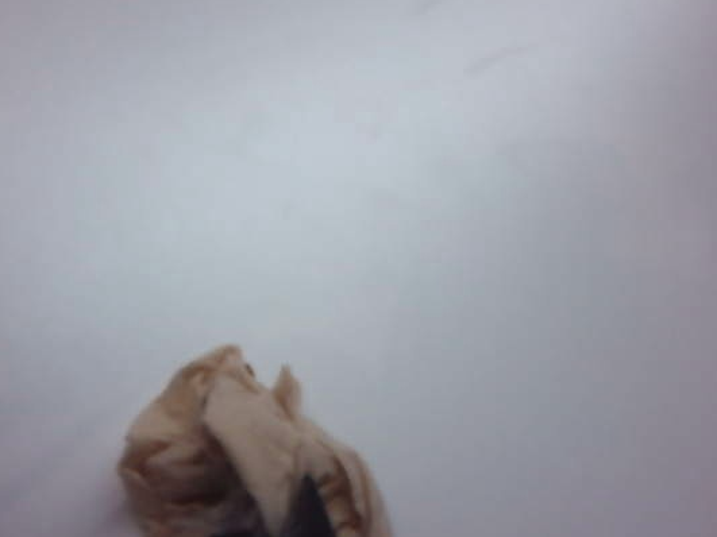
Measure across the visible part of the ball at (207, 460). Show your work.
True span ≈ 4.9 cm
Opposite edges: (119, 460), (363, 460)
Apparent span = 363 − 119 = 244 px
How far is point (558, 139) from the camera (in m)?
0.205
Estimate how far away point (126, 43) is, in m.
0.168
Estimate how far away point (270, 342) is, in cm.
14.2
